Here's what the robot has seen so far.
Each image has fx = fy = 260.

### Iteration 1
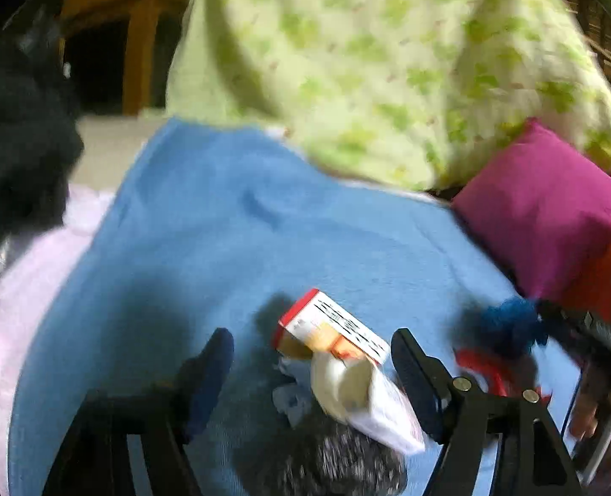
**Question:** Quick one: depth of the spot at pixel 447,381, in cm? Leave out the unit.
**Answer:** 6.9


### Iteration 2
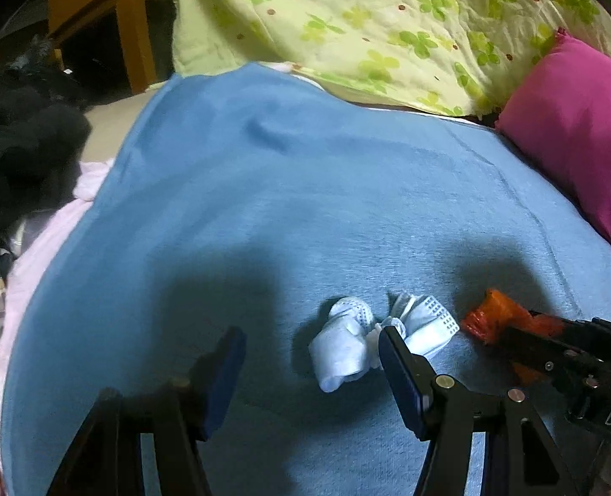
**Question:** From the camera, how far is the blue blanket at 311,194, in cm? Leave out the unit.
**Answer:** 22.7


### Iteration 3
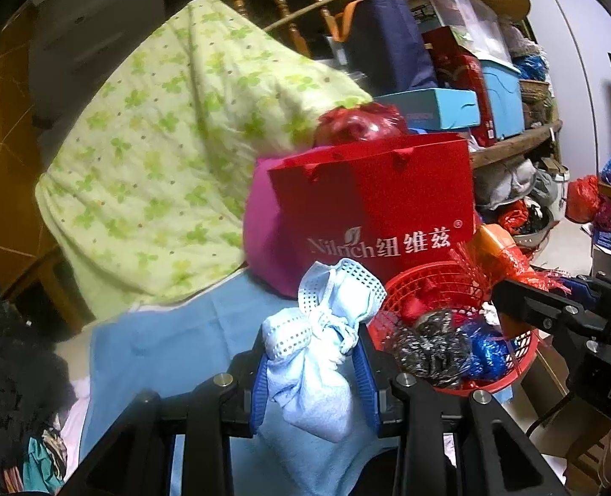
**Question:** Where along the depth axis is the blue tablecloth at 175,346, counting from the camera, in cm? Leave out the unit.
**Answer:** 60.6

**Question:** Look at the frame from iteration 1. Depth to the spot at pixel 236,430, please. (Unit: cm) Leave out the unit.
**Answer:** 15.3

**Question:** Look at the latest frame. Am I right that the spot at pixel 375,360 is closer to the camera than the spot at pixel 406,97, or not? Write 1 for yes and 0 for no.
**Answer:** 1

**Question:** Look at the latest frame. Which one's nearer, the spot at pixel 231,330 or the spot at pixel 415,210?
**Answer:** spot at pixel 415,210

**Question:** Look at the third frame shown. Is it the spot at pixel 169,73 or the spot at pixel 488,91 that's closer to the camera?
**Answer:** spot at pixel 488,91

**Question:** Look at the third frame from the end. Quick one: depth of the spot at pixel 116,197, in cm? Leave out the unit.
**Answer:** 30.2

